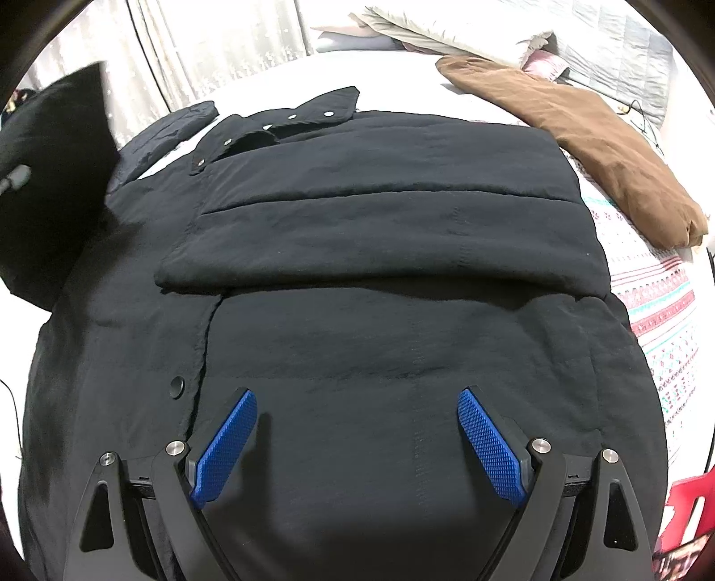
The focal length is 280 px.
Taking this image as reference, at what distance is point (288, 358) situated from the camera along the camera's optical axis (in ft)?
0.47

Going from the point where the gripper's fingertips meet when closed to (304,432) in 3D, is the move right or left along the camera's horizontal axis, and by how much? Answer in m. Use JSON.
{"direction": "left", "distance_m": 0.027}

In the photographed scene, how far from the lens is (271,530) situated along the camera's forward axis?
0.10 m

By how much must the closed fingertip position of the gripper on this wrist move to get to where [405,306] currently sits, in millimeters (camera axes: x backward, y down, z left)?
(-21, -39, -25)

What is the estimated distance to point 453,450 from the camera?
0.11 meters

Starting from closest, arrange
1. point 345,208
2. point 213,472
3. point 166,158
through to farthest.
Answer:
point 213,472 < point 345,208 < point 166,158

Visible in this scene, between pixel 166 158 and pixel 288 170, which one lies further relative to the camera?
pixel 166 158

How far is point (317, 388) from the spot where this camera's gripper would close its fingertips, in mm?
23

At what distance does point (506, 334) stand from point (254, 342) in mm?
142

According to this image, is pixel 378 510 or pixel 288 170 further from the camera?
pixel 288 170

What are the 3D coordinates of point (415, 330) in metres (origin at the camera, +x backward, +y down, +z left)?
(-0.144, 0.010, -0.030)

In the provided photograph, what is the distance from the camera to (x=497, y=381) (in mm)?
125

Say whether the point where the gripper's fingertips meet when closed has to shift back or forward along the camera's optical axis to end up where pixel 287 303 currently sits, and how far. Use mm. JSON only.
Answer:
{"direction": "forward", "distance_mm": 32}

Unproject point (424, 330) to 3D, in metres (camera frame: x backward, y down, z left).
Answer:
(-0.143, 0.010, -0.035)

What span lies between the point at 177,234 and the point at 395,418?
0.760ft

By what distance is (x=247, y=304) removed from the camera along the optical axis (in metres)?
0.17

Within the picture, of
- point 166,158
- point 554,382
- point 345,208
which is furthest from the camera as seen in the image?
point 166,158

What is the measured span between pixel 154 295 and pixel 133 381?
0.236 feet

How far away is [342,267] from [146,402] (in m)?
0.16

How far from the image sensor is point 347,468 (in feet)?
0.37

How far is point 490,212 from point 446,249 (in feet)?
0.14

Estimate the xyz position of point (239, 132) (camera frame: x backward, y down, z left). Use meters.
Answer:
(-0.265, -0.221, 0.146)

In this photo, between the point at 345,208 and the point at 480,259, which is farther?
the point at 345,208

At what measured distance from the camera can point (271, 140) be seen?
258 millimetres

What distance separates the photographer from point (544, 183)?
159 millimetres

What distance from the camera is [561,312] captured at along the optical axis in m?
0.13

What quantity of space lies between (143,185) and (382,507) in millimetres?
416
